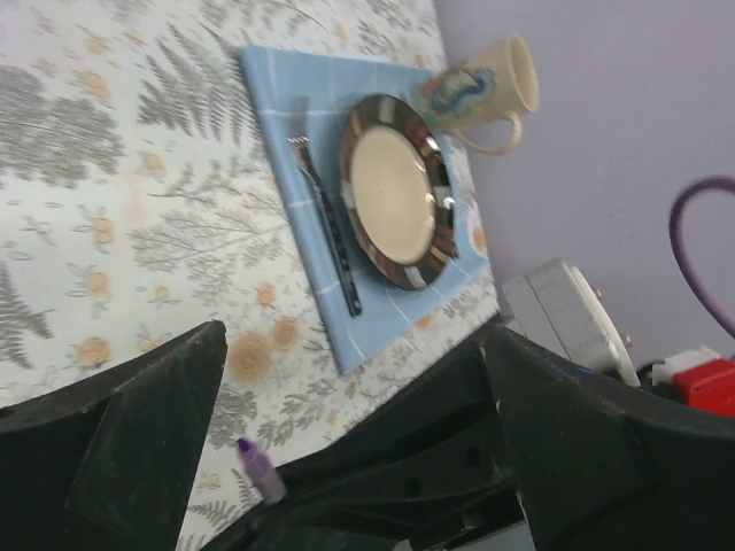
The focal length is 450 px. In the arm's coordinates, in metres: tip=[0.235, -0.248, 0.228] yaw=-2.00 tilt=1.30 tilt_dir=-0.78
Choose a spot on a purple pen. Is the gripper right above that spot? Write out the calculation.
Purple pen: at (261, 473)
Spot straight below the gripper: (96, 361)
Offset right in the picture ≈ 0.011 m
Offset up in the picture ≈ -0.051 m
Picture right, in the arm's axes = (cos(yaw), sin(yaw)) = (cos(-2.00), sin(-2.00)) = (-0.416, -0.909)
Picture up, in the arm's axes = (-sin(yaw), cos(yaw)) = (0.909, -0.416)
Move = offset right × picture right + offset up × picture up = 0.011 × (-0.416, -0.909) + (-0.051) × (0.909, -0.416) = (-0.051, 0.011) m
Target = tip + move = (0.235, -0.248) + (-0.051, 0.011) = (0.184, -0.237) m
Distance to move = √((-0.051)² + 0.011²) = 0.052 m
Lined up (within 0.02 m)? 0.052 ≥ 0.02, so no
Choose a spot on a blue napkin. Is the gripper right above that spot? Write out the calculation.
Blue napkin: at (335, 83)
Spot straight below the gripper: (96, 361)
Offset right in the picture ≈ 0.182 m
Offset up in the picture ≈ 0.298 m
Picture right, in the arm's axes = (cos(yaw), sin(yaw)) = (cos(-2.00), sin(-2.00)) = (-0.416, -0.909)
Picture up, in the arm's axes = (-sin(yaw), cos(yaw)) = (0.909, -0.416)
Move = offset right × picture right + offset up × picture up = 0.182 × (-0.416, -0.909) + 0.298 × (0.909, -0.416) = (0.195, -0.289) m
Target = tip + move = (0.235, -0.248) + (0.195, -0.289) = (0.430, -0.537) m
Distance to move = √(0.195² + (-0.289)²) = 0.349 m
Lined up (within 0.02 m)? 0.349 ≥ 0.02, so no
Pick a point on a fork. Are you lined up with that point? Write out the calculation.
Fork: at (296, 132)
Spot straight below the gripper: (96, 361)
Offset right in the picture ≈ 0.137 m
Offset up in the picture ≈ 0.218 m
Picture right, in the arm's axes = (cos(yaw), sin(yaw)) = (cos(-2.00), sin(-2.00)) = (-0.416, -0.909)
Picture up, in the arm's axes = (-sin(yaw), cos(yaw)) = (0.909, -0.416)
Move = offset right × picture right + offset up × picture up = 0.137 × (-0.416, -0.909) + 0.218 × (0.909, -0.416) = (0.141, -0.215) m
Target = tip + move = (0.235, -0.248) + (0.141, -0.215) = (0.376, -0.463) m
Distance to move = √(0.141² + (-0.215)²) = 0.257 m
Lined up (within 0.02 m)? 0.257 ≥ 0.02, so no
